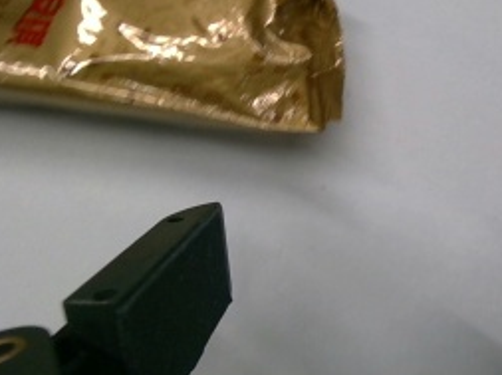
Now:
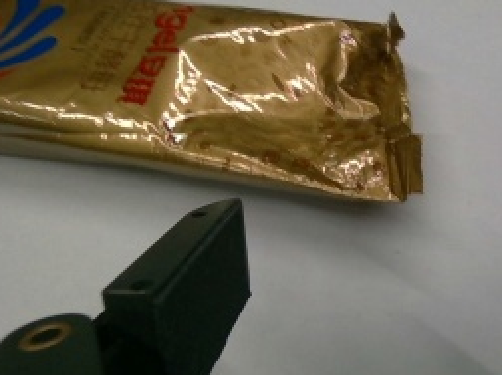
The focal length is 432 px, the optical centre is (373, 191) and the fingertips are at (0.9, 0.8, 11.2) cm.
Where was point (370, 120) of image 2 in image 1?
[300, 64]
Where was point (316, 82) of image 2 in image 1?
[242, 25]
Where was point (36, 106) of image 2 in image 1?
out of view
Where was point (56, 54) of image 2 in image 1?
out of view
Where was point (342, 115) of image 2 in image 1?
[271, 60]
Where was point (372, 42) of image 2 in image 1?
out of view
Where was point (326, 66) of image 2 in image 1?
[252, 8]
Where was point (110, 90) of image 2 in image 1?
out of view
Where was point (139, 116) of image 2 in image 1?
[34, 59]
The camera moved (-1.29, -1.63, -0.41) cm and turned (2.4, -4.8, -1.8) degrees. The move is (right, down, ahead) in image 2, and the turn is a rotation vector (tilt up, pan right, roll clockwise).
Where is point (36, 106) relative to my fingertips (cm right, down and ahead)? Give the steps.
In image 1: out of view, so can't triangulate
Depth by eye ≈ 14.0 cm
Right of the camera = (x - centre x) * depth / focal length = (36 - 373) * 14.0 / 432 = -10.9 cm
Down from the camera = (y - centre y) * depth / focal length = (106 - 191) * 14.0 / 432 = -2.8 cm
From the fingertips = (right, down, depth) - fingertips = (-10.9, -2.8, 14.0) - (0.9, 0.8, 11.2) = (-11.8, -3.6, 2.8) cm
Is that point where the fingertips would close? no
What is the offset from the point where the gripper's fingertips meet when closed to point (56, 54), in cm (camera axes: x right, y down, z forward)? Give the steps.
In image 1: out of view, so can't triangulate
Depth by eye ≈ 15.3 cm
Right of the camera = (x - centre x) * depth / focal length = (56 - 373) * 15.3 / 432 = -11.2 cm
Down from the camera = (y - centre y) * depth / focal length = (54 - 191) * 15.3 / 432 = -4.9 cm
From the fingertips = (right, down, depth) - fingertips = (-11.2, -4.9, 15.3) - (0.9, 0.8, 11.2) = (-12.1, -5.7, 4.1) cm
Is that point where the fingertips would close? no
